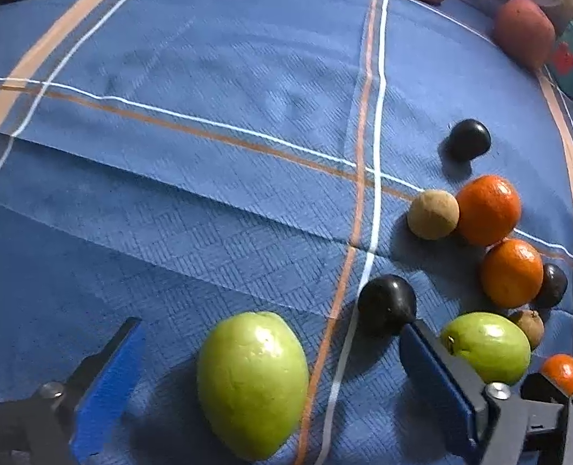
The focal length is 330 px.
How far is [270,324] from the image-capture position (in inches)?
4.05

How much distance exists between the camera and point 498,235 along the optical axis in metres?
0.14

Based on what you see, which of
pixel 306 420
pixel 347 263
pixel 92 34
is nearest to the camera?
pixel 306 420

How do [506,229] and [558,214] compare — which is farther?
[558,214]

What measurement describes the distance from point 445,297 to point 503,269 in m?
0.03

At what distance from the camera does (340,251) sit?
0.473 ft

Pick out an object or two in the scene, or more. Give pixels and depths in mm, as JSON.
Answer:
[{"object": "blue tablecloth", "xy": [160, 182], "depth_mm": 139}, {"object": "large green fruit", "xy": [253, 384], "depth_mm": 90}]

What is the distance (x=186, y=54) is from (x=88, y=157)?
8.4 cm

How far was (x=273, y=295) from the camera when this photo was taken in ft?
0.44

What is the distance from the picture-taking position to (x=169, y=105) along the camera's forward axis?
6.06 inches

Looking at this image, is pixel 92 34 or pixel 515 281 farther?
pixel 92 34

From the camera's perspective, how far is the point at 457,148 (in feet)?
0.56

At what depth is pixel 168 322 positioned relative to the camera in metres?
0.12

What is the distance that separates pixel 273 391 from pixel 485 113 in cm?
22.8

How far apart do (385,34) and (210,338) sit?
0.23m

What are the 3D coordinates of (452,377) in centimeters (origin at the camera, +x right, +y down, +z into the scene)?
(4.5, 3.9, 7.5)

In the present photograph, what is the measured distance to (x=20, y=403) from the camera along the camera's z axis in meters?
0.05

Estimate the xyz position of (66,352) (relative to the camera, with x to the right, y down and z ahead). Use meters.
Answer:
(-0.089, 0.050, 0.107)
